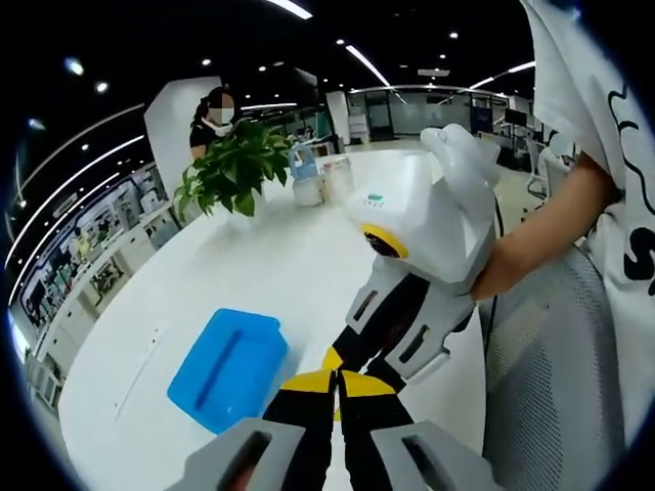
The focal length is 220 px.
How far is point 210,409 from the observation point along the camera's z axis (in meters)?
0.210

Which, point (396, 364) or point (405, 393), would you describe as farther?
point (405, 393)

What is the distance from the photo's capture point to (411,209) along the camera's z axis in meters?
0.085

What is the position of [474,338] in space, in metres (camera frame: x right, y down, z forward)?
(0.183, 0.100, 0.240)

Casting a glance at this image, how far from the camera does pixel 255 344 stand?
0.973ft

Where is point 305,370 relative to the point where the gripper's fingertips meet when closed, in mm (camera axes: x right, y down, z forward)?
(-48, 80, 140)

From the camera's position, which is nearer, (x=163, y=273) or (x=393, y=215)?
(x=393, y=215)

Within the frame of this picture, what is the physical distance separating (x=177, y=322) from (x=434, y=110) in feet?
21.729

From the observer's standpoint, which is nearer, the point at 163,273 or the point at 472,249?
the point at 472,249

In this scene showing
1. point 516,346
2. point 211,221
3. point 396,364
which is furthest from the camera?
point 211,221

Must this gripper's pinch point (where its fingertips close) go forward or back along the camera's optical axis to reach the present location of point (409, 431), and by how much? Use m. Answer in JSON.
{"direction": "back", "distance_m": 0.065}

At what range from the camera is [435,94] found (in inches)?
161.71

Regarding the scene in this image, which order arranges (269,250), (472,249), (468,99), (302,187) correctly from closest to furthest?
(472,249)
(269,250)
(302,187)
(468,99)

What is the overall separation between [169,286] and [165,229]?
10.622 ft

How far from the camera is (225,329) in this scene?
11.82 inches

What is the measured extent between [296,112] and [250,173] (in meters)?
5.260

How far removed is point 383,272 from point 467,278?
0.232 ft

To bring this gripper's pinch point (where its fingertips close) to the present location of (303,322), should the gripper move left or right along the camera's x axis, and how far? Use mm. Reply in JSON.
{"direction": "left", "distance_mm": 59}

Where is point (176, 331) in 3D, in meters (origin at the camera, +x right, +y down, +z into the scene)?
(-0.337, 0.140, 0.339)

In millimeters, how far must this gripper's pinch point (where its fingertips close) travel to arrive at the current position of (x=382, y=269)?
77

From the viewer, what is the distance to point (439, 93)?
405.0cm

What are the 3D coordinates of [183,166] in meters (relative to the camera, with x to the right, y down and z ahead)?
(-2.093, -1.322, 2.126)

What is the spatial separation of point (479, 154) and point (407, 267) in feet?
0.287

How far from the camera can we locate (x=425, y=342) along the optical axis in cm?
11.8

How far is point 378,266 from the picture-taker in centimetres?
16.4

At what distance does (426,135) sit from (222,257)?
0.580 m

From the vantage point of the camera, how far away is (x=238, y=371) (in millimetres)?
260
